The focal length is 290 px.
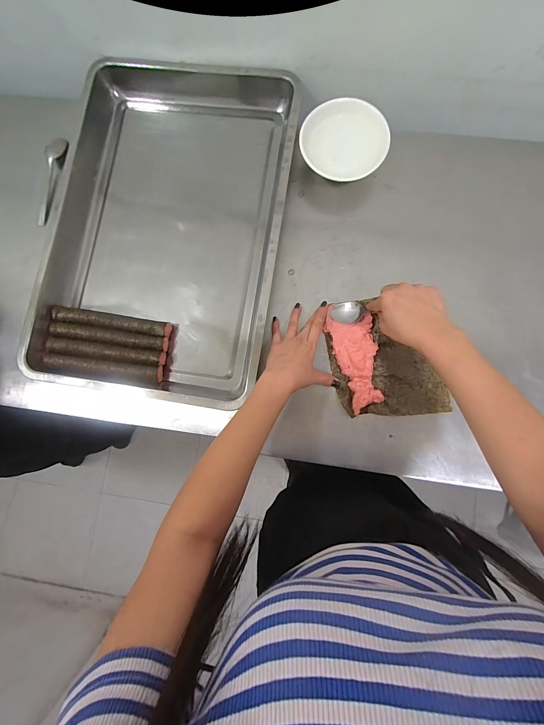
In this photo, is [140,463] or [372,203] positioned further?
[140,463]

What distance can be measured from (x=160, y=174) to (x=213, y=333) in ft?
1.02

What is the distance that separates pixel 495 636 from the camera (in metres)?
0.15

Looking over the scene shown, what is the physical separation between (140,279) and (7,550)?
141.0 cm

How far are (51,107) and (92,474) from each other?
1.22 meters

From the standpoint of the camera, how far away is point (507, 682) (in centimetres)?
13.0

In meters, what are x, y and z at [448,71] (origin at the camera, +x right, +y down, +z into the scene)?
(0.298, -0.490, 0.484)

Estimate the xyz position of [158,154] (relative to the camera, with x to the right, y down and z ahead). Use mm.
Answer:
(-209, -381, 527)

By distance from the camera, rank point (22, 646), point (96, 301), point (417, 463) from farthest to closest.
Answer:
point (22, 646)
point (96, 301)
point (417, 463)

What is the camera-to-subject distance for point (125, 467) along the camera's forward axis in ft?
4.19

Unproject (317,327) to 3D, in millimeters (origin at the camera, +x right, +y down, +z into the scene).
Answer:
(73, -56, 458)

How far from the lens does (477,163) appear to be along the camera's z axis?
49.4 cm

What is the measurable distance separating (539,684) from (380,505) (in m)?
0.28

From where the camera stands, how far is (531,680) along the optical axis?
128 mm

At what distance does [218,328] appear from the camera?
1.645 feet

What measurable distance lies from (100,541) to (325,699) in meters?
1.45

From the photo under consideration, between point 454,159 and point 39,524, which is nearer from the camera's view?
point 454,159

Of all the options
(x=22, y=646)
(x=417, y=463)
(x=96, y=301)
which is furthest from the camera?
(x=22, y=646)

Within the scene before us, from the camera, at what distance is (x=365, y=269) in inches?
20.63

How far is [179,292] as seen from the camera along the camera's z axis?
513 millimetres

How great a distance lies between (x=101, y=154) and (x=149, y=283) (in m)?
0.26

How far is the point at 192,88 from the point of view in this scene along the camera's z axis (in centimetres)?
53.0
